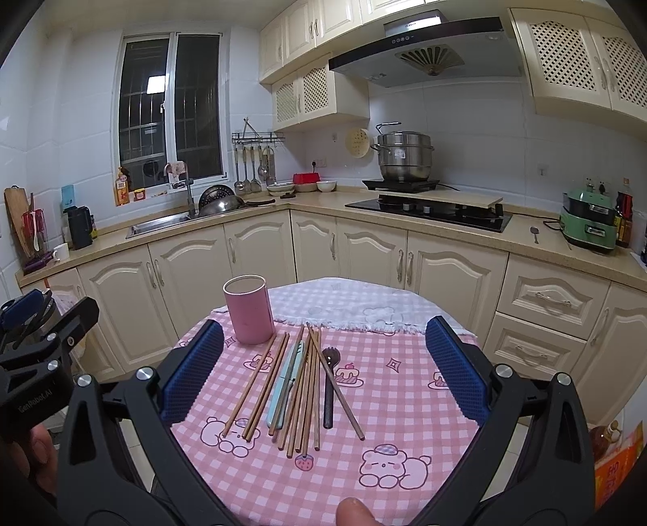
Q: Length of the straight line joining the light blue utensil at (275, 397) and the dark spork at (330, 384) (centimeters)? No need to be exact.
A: Approximately 8 centimeters.
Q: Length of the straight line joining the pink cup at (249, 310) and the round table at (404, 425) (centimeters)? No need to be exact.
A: Approximately 31 centimeters.
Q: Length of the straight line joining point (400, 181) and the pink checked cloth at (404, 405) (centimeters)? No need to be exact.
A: Approximately 102 centimeters.
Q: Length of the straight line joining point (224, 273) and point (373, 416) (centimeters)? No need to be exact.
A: Approximately 122 centimeters.
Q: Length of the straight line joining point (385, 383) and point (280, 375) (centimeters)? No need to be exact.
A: Approximately 16 centimeters.
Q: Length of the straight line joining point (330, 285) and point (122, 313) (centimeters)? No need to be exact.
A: Approximately 112 centimeters.
